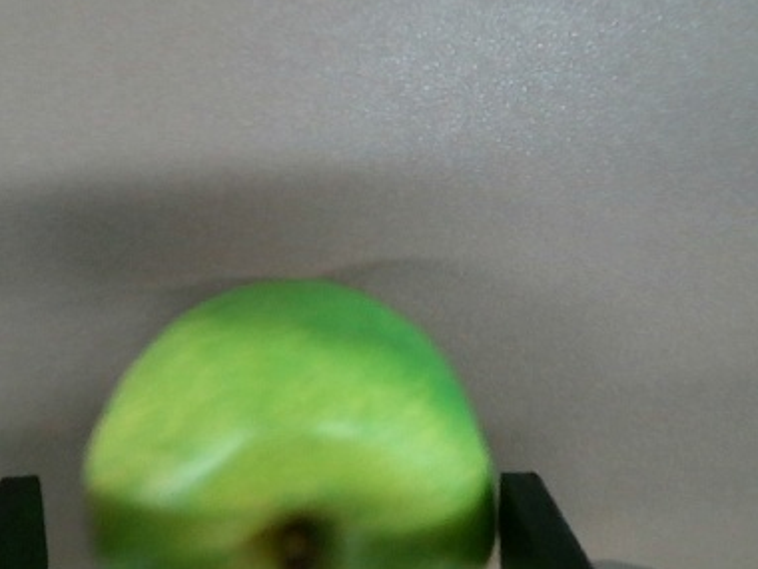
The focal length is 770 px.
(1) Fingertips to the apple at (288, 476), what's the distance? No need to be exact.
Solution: Looks like 4 cm.
